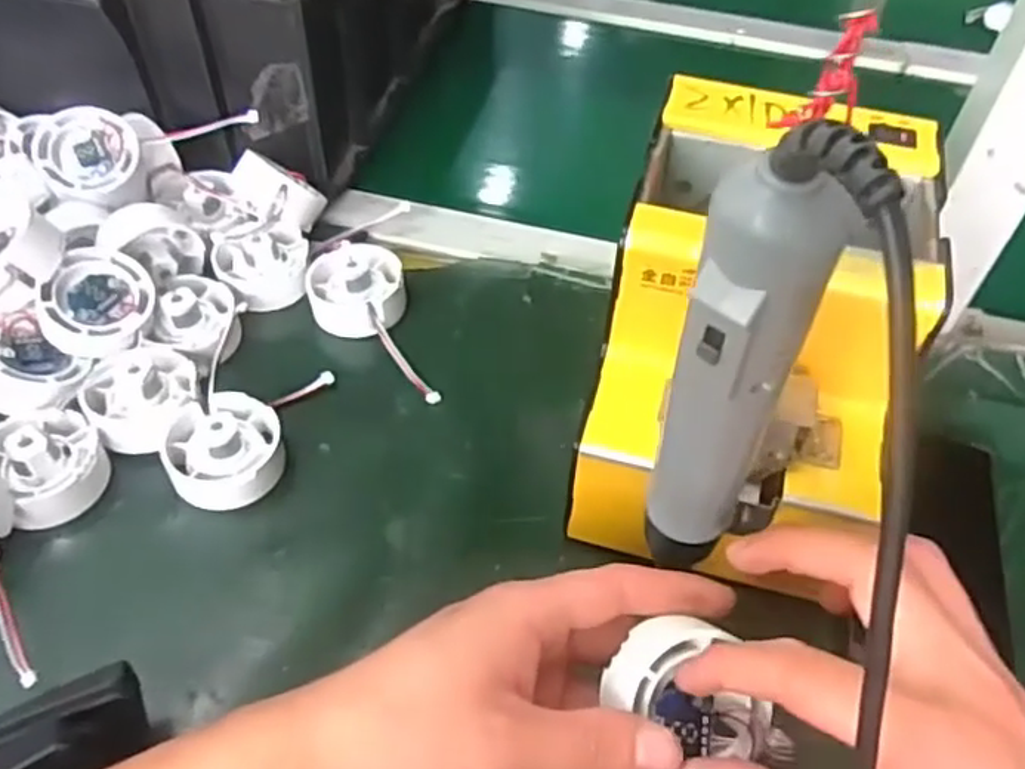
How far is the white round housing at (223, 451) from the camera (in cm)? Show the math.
Edges: (159, 453), (286, 452)
Actual size ≈ 6.2 cm
Apparent size = √((286 − 159)² + (453 − 452)²) = 127 px
Focal length ≈ 850 px
Distance = focal length × actual size ÷ apparent size = 850 × 6.2 ÷ 127 = 41.5 cm
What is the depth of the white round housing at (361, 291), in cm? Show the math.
Edges: (304, 291), (406, 291)
Actual size ≈ 5.9 cm
Apparent size = 406 − 304 = 102 px
Distance = focal length × actual size ÷ apparent size = 850 × 5.9 ÷ 102 = 49.2 cm
